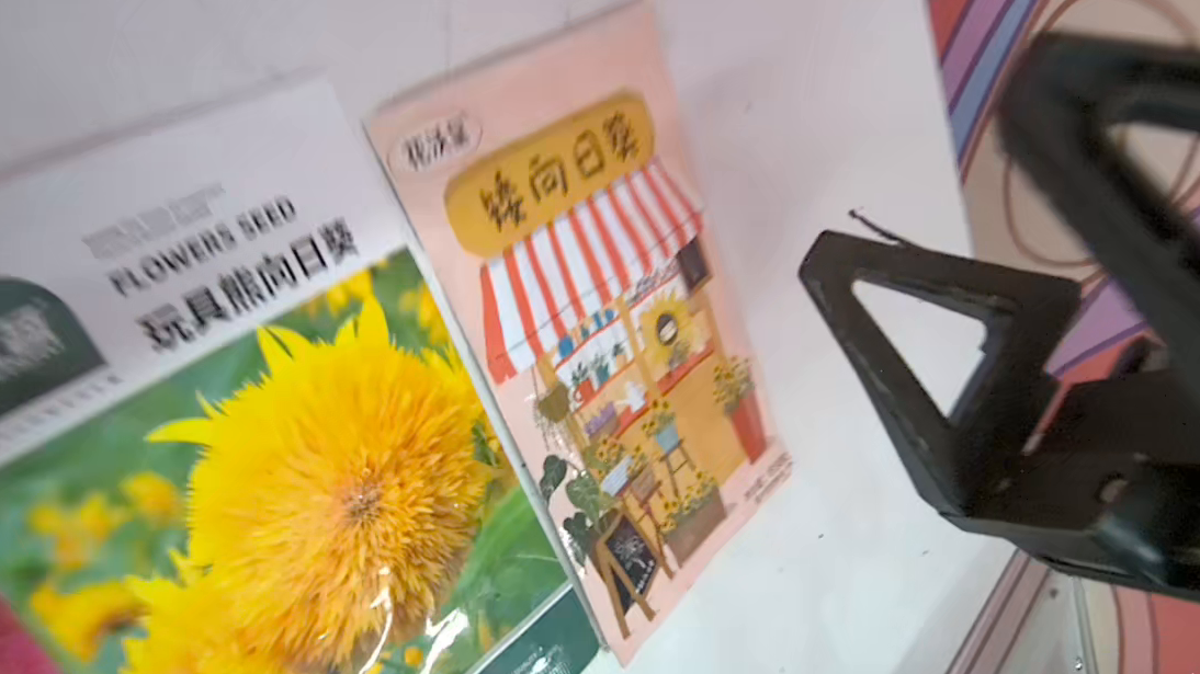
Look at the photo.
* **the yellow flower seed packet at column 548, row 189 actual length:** 17.3 centimeters
